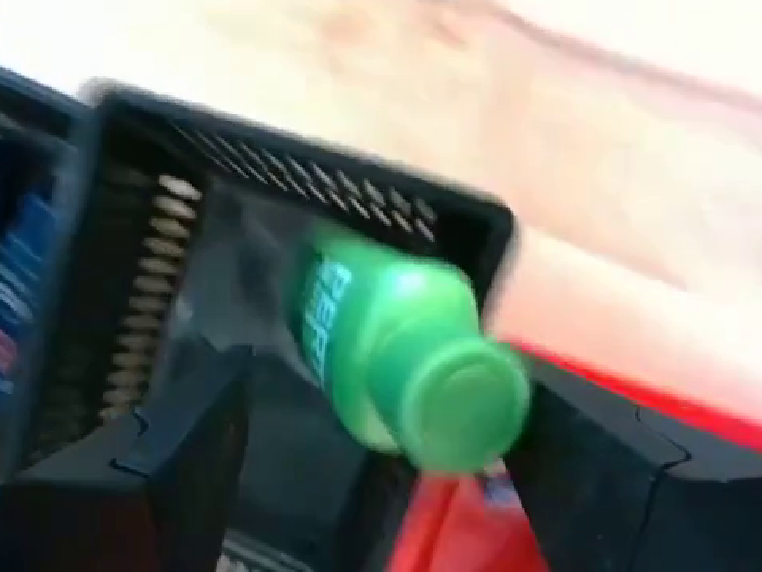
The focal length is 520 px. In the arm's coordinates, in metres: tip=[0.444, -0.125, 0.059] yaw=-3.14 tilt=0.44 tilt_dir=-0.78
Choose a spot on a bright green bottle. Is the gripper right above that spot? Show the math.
Bright green bottle: at (404, 358)
Spot straight below the gripper: (380, 373)
Gap right in the image ≈ 0.009 m
Gap up in the image ≈ 0.008 m
Image right, in the arm's axes = (cos(yaw), sin(yaw)) = (cos(-3.14), sin(-3.14)) = (-1.000, -0.002)
Image up, in the arm's axes = (-sin(yaw), cos(yaw)) = (0.002, -1.000)
Move = gap right * image right + gap up * image up = 0.009 * (-1.000, -0.002) + 0.008 * (0.002, -1.000) = (-0.009, -0.008) m
Target = tip + move = (0.444, -0.125) + (-0.009, -0.008) = (0.435, -0.133) m
Length of the move = sqrt((-0.009)^2 + (-0.008)^2) = 0.012 m
Lined up (within 0.02 m)? 0.012 < 0.02, so yes
